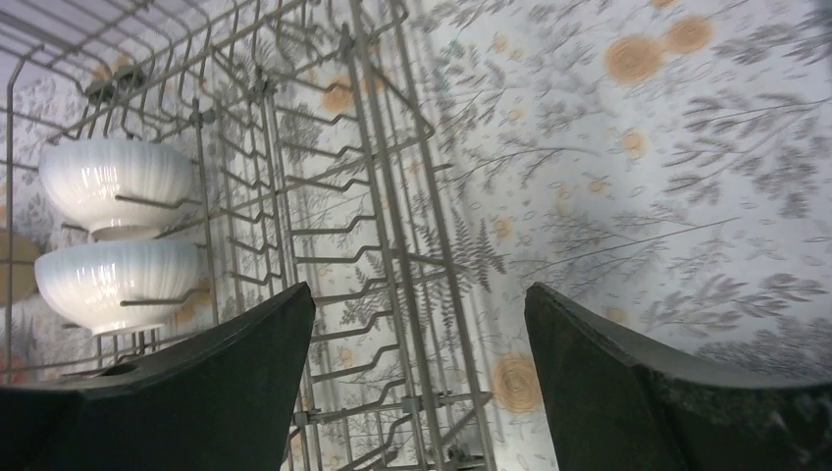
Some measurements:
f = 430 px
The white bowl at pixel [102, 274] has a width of 0.08 meters.
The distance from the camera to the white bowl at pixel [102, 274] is 0.32 meters.
